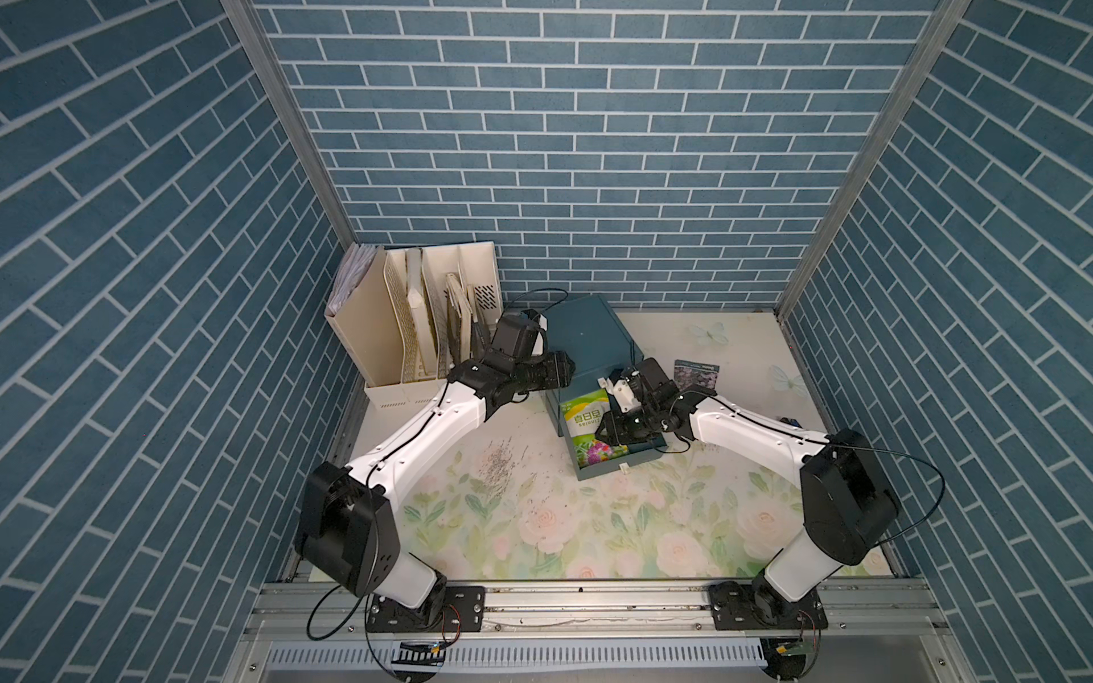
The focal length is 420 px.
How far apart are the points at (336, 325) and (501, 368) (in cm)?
39.4
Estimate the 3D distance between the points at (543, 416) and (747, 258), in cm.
69.1
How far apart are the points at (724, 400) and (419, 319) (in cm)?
64.8
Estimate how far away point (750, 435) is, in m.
0.547
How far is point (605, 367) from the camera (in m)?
0.831
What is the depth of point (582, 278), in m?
1.187
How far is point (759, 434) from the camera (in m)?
0.547
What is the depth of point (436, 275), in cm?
105.0
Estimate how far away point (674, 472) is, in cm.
92.7
